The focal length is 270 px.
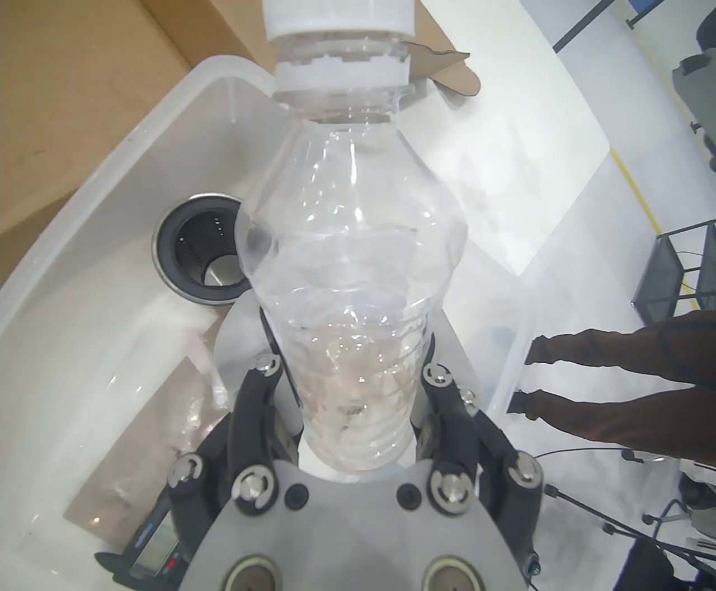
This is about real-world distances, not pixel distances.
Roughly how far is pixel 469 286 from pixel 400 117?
0.568ft

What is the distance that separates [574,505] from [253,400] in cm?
182.8

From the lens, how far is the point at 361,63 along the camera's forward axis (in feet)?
0.202

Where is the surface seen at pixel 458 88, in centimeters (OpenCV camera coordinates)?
(10.8, -22.3, 26.1)

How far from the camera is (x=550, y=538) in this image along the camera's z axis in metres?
1.133

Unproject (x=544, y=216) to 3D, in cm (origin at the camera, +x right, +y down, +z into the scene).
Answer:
(22.6, -10.6, 30.6)

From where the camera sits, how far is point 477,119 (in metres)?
0.282

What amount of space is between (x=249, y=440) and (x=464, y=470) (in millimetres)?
55

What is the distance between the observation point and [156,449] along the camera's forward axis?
6.27 inches

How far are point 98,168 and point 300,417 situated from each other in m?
0.113

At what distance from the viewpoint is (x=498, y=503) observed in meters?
0.065

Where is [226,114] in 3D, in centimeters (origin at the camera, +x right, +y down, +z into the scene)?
(-5.3, -8.1, 10.9)

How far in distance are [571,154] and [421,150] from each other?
25.4 cm

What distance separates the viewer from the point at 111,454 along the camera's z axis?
15.1cm

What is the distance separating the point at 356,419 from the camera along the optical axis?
104 mm

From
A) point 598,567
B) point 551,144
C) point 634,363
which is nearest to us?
point 551,144

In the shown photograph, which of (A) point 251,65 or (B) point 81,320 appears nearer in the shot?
(A) point 251,65

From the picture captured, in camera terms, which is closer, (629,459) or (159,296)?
(159,296)

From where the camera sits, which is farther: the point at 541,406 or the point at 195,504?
the point at 541,406

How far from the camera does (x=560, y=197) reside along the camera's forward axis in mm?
321

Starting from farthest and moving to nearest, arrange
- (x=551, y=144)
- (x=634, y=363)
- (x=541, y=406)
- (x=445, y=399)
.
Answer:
(x=541, y=406)
(x=634, y=363)
(x=551, y=144)
(x=445, y=399)

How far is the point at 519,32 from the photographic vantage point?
331mm

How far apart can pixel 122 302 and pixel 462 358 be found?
0.195 m
